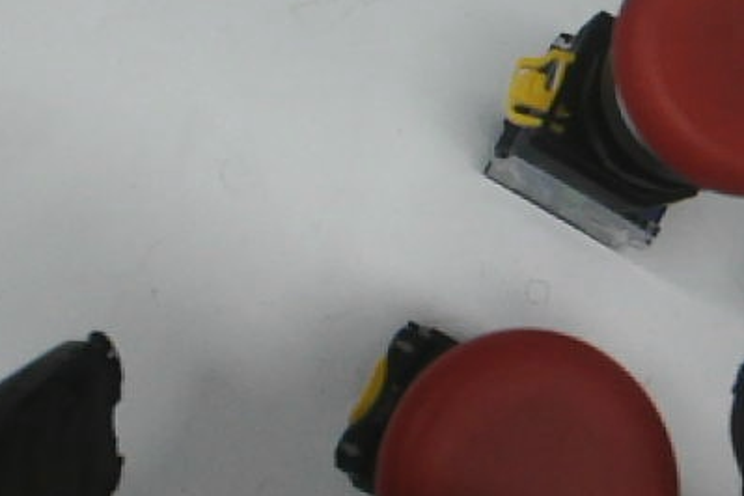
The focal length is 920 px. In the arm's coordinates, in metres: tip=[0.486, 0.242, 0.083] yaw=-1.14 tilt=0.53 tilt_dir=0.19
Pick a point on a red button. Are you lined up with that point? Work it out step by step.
Red button: at (528, 483)
Where the gripper would land: (432, 456)
Error right in the image ≈ 0.013 m
Error up in the image ≈ -0.004 m
Image right, in the arm's axes = (cos(yaw), sin(yaw)) = (cos(-1.14), sin(-1.14)) = (0.418, -0.909)
Image up, in the arm's axes = (-sin(yaw), cos(yaw)) = (0.909, 0.418)
Move = error right × image right + error up × image up = 0.013 × (0.418, -0.909) + (-0.004) × (0.909, 0.418) = (0.002, -0.013) m
Target = tip + move = (0.486, 0.242) + (0.002, -0.013) = (0.488, 0.229) m
Length of the move = √(0.002² + (-0.013)²) = 0.013 m
Lined up (within 0.02 m)? 0.013 < 0.02, so yes
